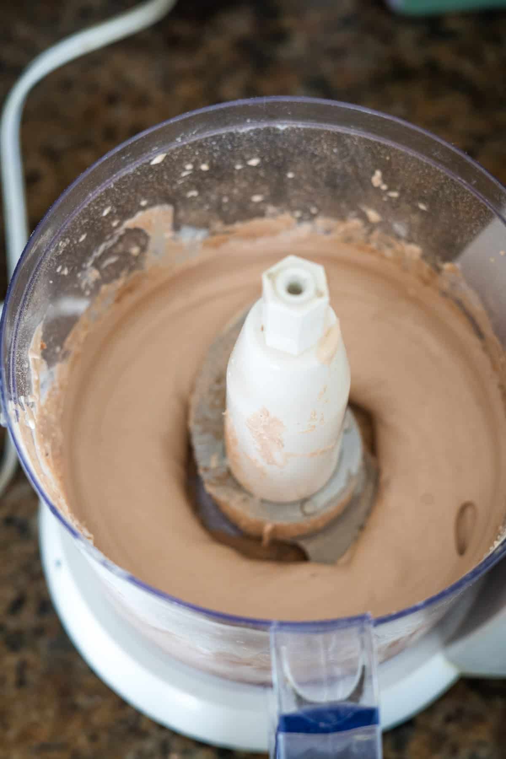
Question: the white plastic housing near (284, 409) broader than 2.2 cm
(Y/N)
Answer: Y

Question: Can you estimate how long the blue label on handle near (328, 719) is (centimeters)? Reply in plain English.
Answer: Measured end to end, the blue label on handle near (328, 719) is approximately 3.1 cm.

